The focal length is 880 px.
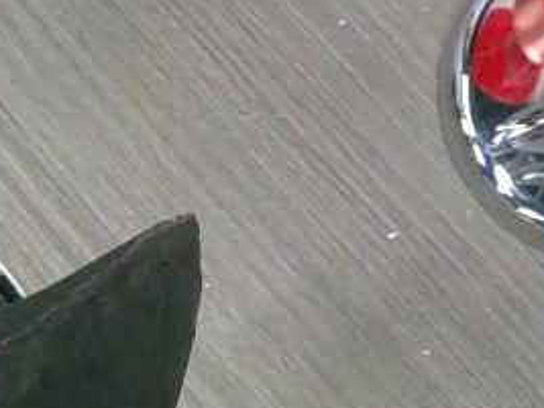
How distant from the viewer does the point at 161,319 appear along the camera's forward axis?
0.136m

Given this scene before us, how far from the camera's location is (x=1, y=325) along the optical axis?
0.356 ft

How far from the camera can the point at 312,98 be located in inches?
14.95

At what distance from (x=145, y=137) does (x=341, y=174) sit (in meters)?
0.084

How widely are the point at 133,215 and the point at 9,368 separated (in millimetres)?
290

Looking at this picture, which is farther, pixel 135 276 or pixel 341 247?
pixel 341 247

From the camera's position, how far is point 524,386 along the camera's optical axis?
35.4 centimetres

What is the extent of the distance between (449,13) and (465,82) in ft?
0.134

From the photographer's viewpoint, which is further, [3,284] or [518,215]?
[3,284]

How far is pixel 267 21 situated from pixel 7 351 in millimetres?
307

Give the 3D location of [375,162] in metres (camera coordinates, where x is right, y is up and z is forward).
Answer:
(0.045, 0.018, 0.373)

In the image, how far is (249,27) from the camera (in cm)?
38.7

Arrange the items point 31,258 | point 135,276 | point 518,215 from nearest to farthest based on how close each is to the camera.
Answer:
point 135,276 < point 518,215 < point 31,258

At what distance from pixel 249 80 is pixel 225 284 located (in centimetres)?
8.7

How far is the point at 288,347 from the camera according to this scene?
366 mm

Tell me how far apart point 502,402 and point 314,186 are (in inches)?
4.64

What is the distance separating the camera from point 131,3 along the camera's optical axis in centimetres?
39.3

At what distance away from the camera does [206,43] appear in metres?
0.388

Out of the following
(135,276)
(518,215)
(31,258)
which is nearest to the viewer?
(135,276)

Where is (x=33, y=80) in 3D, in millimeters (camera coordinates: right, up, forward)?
(-99, 53, 392)

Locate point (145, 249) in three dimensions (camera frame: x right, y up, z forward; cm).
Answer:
(-1.8, -0.6, 13.4)

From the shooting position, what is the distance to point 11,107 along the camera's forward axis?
0.392 m
